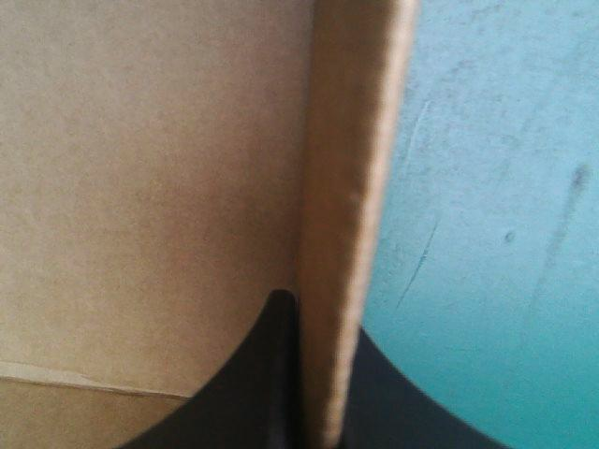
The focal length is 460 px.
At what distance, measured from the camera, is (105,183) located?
192 millimetres

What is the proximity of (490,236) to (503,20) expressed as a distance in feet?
0.292

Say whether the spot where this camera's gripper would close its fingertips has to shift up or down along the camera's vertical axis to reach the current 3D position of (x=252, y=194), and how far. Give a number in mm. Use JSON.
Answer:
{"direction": "up", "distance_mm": 36}

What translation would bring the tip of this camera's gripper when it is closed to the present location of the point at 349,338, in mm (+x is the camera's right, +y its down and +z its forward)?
(9, -5, -30)

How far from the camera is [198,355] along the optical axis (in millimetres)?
202

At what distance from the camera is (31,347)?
0.202 m

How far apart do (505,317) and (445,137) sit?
0.282 ft

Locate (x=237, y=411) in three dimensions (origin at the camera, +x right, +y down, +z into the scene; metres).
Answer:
(-0.009, 0.031, 0.069)

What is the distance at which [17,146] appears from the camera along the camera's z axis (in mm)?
190

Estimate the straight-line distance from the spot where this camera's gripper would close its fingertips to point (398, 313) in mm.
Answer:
99

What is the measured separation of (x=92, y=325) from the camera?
201 mm

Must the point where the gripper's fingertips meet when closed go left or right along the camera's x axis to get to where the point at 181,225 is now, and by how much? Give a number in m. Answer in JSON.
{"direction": "left", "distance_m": 0.050}

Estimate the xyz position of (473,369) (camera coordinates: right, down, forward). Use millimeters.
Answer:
(80, 76, 214)

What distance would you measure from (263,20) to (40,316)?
0.156 meters

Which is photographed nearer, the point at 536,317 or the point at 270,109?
the point at 270,109

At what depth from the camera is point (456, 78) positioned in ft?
0.626

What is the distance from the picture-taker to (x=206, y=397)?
74 mm

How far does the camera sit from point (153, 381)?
0.203 metres

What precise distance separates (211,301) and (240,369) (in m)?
0.120

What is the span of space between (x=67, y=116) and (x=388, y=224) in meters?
0.140

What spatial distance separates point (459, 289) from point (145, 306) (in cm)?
13.7

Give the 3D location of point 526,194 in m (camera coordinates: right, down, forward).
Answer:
(0.097, -0.004, 0.199)

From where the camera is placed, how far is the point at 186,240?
0.635ft
